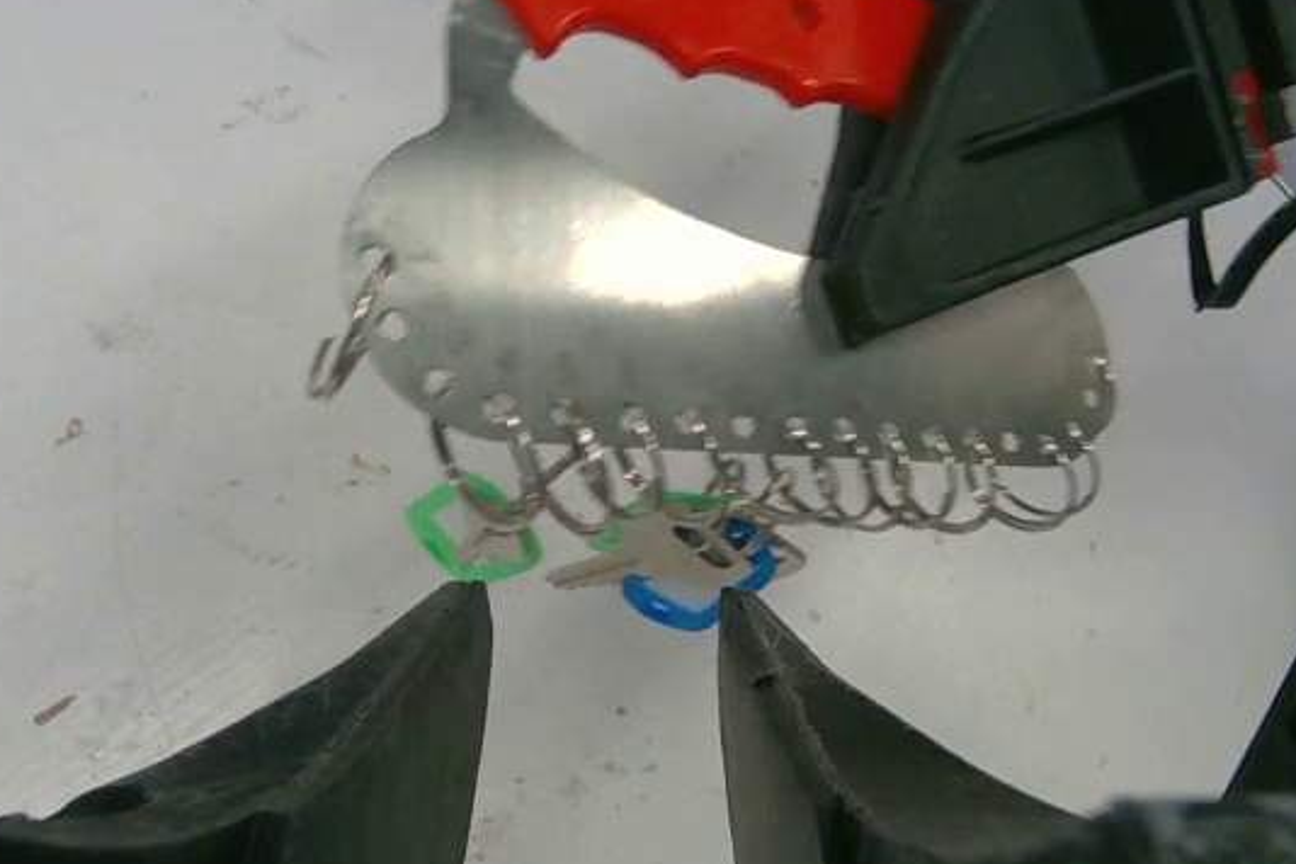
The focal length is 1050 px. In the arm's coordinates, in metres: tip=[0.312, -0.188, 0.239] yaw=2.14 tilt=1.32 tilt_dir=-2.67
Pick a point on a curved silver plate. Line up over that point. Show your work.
Curved silver plate: pixel (569, 297)
Where the gripper would land: (370, 797)
Gap right in the image ≈ -0.012 m (measured parallel to the ground, though from here the point appears right of the landing spot)
Gap up in the image ≈ 0.039 m
Image right, in the arm's axes = (cos(yaw), sin(yaw)) = (cos(2.14), sin(2.14)) = (-0.539, 0.842)
Image up, in the arm's axes = (-sin(yaw), cos(yaw)) = (-0.842, -0.539)
Move = gap right × image right + gap up × image up = -0.012 × (-0.539, 0.842) + 0.039 × (-0.842, -0.539) = (-0.026, -0.031) m
Goal = tip + move = (0.312, -0.188) + (-0.026, -0.031) = (0.286, -0.219) m
Distance to move = √((-0.026)² + (-0.031)²) = 0.040 m
Already lined up (within 0.02 m)? 0.040 ≥ 0.02, so no
